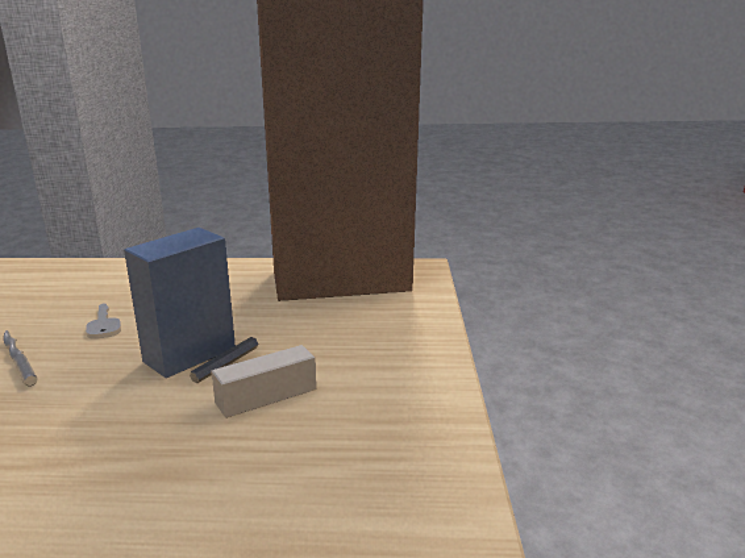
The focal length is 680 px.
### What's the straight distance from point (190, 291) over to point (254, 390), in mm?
75

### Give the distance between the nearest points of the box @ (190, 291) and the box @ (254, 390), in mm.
44

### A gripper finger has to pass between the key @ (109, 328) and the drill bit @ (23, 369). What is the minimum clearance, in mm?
42

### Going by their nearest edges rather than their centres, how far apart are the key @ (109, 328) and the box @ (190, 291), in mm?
47

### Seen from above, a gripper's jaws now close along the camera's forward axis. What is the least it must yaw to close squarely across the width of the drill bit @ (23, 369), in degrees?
53

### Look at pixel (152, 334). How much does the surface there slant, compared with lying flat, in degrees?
90

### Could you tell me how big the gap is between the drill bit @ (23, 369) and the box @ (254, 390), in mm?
115

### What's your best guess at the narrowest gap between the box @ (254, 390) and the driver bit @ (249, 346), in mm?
24

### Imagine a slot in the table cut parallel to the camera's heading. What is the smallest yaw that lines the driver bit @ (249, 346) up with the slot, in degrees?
34

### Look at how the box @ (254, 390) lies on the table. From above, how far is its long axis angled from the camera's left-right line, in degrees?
32

